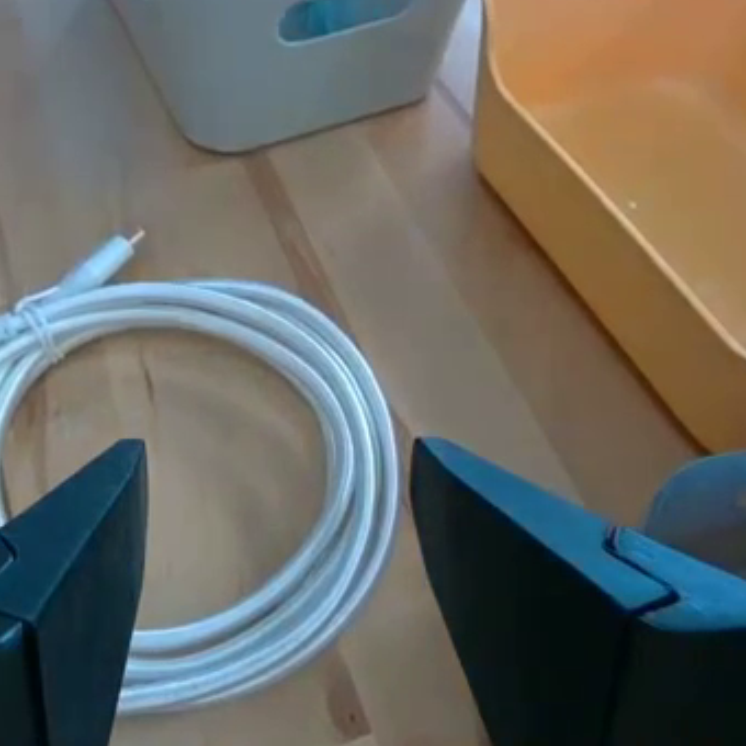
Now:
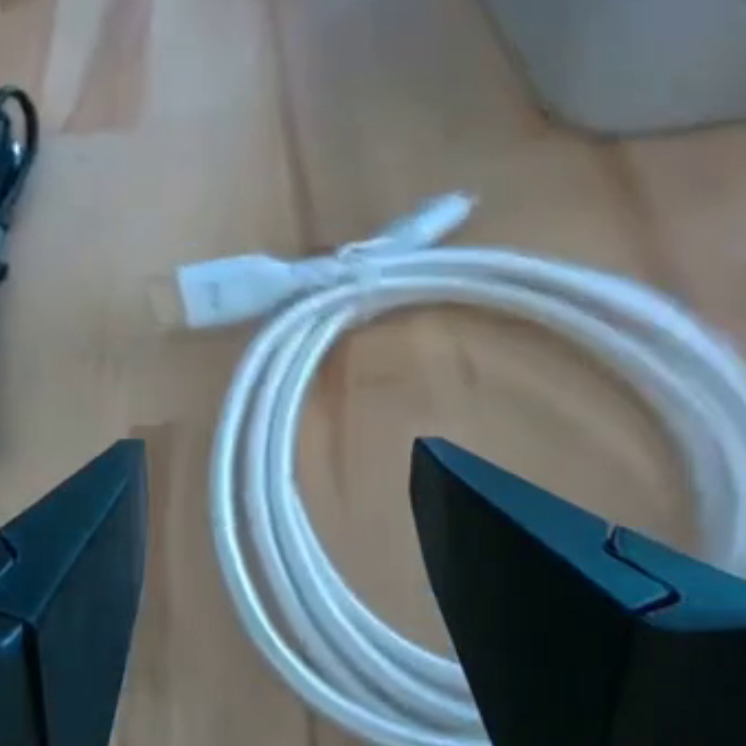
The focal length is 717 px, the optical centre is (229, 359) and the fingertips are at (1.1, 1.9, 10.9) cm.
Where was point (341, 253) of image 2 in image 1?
[17, 307]
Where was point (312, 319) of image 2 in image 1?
[3, 369]
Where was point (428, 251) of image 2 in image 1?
[93, 291]
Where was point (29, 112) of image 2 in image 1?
out of view
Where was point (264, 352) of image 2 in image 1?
out of view
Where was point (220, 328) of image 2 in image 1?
out of view
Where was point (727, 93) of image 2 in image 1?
[311, 108]
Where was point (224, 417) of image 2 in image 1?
out of view
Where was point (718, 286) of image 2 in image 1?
[346, 268]
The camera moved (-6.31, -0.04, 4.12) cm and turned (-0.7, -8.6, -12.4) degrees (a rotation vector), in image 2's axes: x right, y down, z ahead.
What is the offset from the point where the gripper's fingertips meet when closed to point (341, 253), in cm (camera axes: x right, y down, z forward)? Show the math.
In image 1: (17, 307)
Lens distortion: small
Corrected for the turn = (17, 307) rotated by (0.7, 8.6, 12.4) degrees = (145, 268)
Parallax in x = 145 - 341 = -196 px
Pixels from centre = 145 - 229 = -84 px
Depth = (focal length * move right - pixels from centre * move ahead) / parallax = (717 * (-6.31) - (-84) * 4.12) / (-196) = (-4524.27 - (-346.08)) / (-196) = -4178.19 / (-196) = 21.3 cm
Right of the camera = (x - centre x) * depth / focal length = (341 - 229) * 21.3 / 717 = 3.3 cm
Down from the camera = (y - centre y) * depth / focal length = (253 - 359) * 21.3 / 717 = -3.1 cm
From the fingertips = (right, down, depth) - fingertips = (3.3, -3.1, 21.3) - (1.1, 1.9, 10.9) = (2.2, -5.0, 10.4) cm
Would the fingertips close on that exact spot? no
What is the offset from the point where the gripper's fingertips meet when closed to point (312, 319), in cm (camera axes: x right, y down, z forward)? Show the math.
In image 1: (3, 369)
Lens distortion: small
Corrected for the turn = (3, 369) rotated by (0.7, 8.6, 12.4) degrees = (120, 324)
Parallax in x = 120 - 312 = -192 px
Pixels from centre = 120 - 229 = -109 px
Depth = (focal length * move right - pixels from centre * move ahead) / parallax = (717 * (-6.31) - (-109) * 4.12) / (-192) = (-4524.27 - (-449.08)) / (-192) = -4075.19 / (-192) = 21.2 cm
Right of the camera = (x - centre x) * depth / focal length = (312 - 229) * 21.2 / 717 = 2.5 cm
Down from the camera = (y - centre y) * depth / focal length = (319 - 359) * 21.2 / 717 = -1.2 cm
From the fingertips = (right, down, depth) - fingertips = (2.5, -1.2, 21.2) - (1.1, 1.9, 10.9) = (1.4, -3.1, 10.3) cm
Would the fingertips close on that exact spot? no
